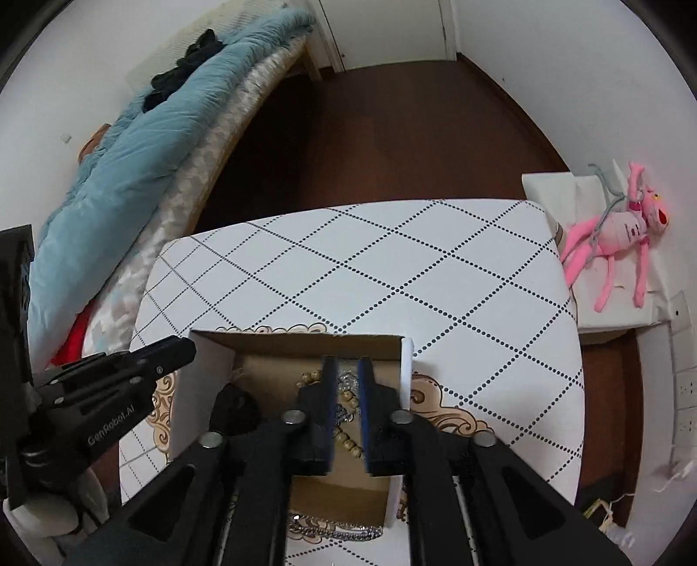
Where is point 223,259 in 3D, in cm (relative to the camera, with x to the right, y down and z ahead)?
(-15.8, -4.6, 31.8)

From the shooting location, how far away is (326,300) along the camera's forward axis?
25.6 centimetres

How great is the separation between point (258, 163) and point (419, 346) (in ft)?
4.122

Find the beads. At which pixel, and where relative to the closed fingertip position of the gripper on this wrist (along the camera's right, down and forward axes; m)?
[347,440], offset (0.000, 0.080, 0.065)

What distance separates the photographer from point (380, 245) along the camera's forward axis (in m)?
0.265

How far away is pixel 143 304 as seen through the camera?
13.17 inches

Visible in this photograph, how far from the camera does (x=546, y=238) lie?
0.718 feet

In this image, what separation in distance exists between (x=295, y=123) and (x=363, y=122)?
0.416 metres

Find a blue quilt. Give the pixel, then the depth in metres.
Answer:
(144, 148), 0.352 metres

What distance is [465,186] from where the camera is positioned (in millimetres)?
812

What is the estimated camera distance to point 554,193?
479 mm

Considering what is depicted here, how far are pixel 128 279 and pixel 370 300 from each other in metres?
0.425

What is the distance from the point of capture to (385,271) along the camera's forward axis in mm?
252

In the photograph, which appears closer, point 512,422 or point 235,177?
point 512,422

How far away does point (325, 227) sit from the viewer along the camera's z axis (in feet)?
0.960

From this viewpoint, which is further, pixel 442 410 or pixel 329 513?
pixel 442 410

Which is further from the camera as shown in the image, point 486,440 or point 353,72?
point 353,72

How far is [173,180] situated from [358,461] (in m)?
0.601

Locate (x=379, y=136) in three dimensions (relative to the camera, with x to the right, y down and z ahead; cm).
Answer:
(14.3, -69.7, 102.0)

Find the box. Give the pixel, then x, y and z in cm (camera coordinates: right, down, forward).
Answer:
(201, 383), at (-12.8, 7.8, 20.3)
